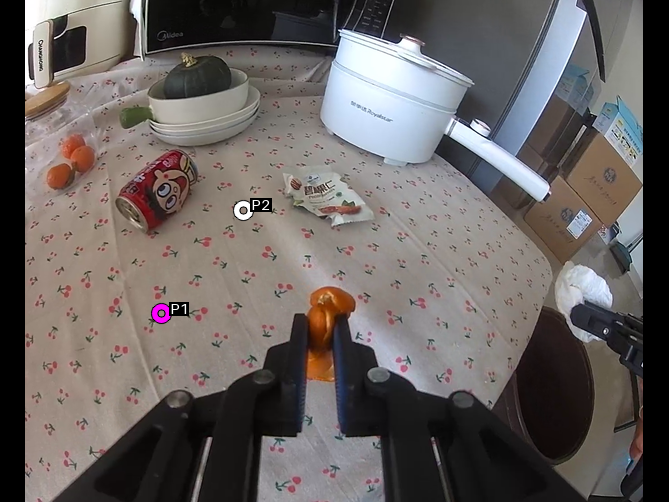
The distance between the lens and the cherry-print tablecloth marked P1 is 18.9cm.
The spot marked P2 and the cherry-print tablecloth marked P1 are 14.2cm apart.
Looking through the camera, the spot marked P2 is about 28.5cm away.
